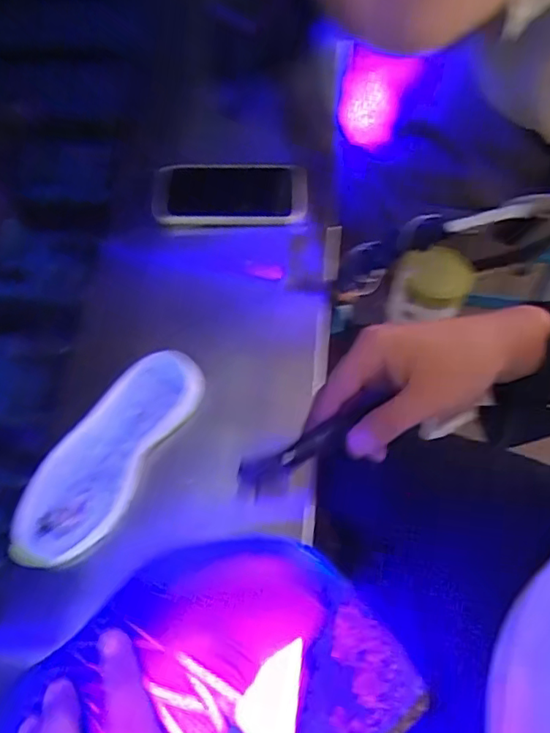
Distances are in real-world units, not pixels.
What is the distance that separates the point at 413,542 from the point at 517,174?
45.6cm

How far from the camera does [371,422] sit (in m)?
0.356

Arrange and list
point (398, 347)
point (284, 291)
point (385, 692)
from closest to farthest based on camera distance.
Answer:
point (398, 347)
point (284, 291)
point (385, 692)

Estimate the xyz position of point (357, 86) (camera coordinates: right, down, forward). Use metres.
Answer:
(0.121, -0.411, 0.821)

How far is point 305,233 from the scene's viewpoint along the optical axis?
0.594 meters

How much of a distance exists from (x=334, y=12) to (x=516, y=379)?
1.420 ft

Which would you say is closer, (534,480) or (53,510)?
(53,510)

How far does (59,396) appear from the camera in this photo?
1.933 feet

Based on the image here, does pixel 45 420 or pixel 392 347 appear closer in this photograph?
pixel 392 347

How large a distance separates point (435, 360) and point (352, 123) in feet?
2.316

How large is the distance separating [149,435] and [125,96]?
582 mm

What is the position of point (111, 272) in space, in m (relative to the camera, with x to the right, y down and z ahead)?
(-0.178, -0.103, 0.609)

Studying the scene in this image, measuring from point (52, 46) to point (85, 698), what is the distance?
858 millimetres

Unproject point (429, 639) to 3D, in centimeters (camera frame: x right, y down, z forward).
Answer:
(16.9, 29.9, 61.0)

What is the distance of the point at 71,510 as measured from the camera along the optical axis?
46.8 centimetres

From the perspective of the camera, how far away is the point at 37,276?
62.8cm

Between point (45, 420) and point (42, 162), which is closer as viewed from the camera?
point (45, 420)

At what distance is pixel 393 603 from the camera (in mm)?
623

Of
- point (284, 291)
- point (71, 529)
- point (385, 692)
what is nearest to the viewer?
point (71, 529)

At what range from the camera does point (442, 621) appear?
609 millimetres

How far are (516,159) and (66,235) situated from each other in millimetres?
535

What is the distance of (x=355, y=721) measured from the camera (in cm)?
104.4

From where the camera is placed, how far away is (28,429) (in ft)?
1.913
